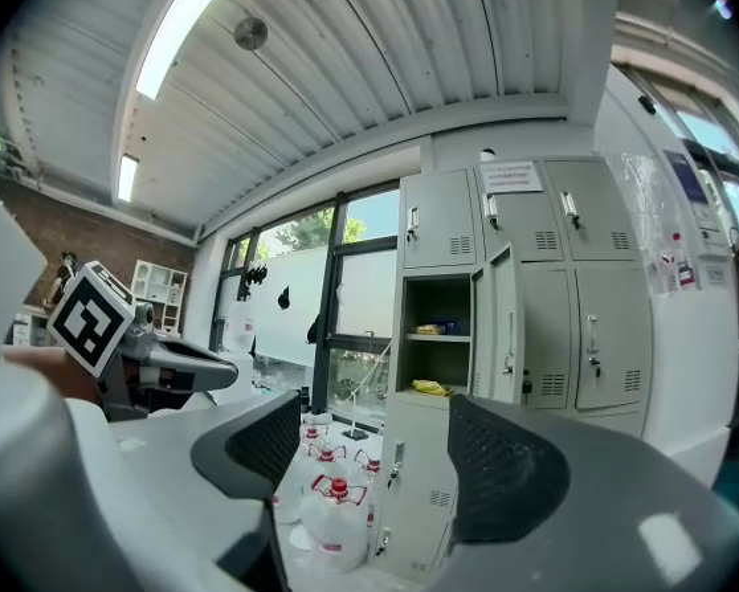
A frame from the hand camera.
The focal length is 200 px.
> Can you tell how far the point at (486, 190) is from the camera?
1. 32.7 centimetres 2. 61.3 centimetres
2. 61.3 centimetres
> Please tell me the depth of the point at (333, 464) as seen from the camera.
1. 44.0 centimetres 2. 82.8 centimetres
2. 82.8 centimetres
> How far apart are the point at (396, 199) and the point at (503, 378) in real space, point to point?
1. 78.8 centimetres 2. 171.5 centimetres
2. 171.5 centimetres
